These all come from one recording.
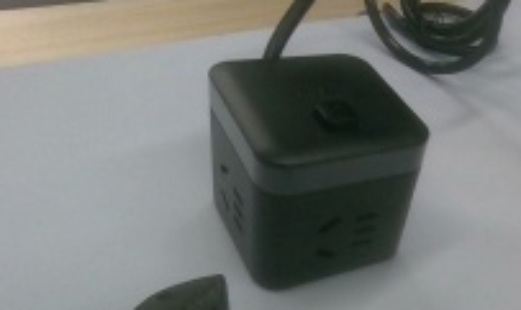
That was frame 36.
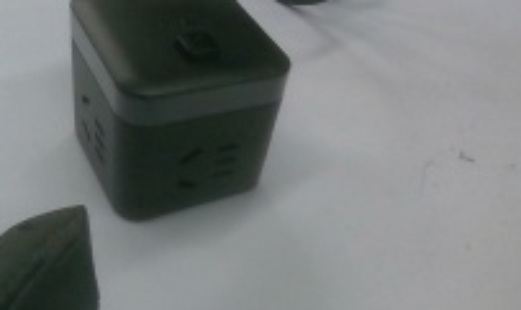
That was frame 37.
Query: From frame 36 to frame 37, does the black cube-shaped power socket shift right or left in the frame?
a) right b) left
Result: b
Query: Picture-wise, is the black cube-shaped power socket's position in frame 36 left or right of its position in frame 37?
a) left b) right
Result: b
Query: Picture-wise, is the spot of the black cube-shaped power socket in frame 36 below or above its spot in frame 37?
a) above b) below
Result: b
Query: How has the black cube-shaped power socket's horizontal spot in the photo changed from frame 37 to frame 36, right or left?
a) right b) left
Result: a
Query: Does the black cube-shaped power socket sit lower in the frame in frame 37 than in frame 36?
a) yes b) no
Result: b
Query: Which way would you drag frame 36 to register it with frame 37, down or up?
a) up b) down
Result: a
